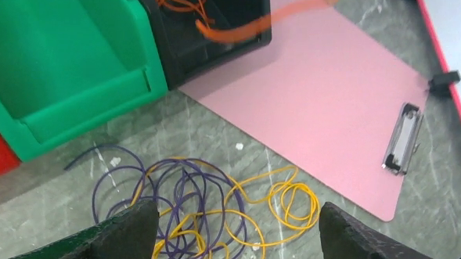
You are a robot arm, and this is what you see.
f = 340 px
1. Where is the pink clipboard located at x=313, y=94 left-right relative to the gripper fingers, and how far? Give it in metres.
Right: 0.073 m
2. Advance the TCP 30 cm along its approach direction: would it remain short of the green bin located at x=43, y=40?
No
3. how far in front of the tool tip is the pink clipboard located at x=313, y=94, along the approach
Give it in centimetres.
~21.8 cm
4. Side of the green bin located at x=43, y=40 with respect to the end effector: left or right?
Left
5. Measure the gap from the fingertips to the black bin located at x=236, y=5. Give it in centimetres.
~25.3 cm
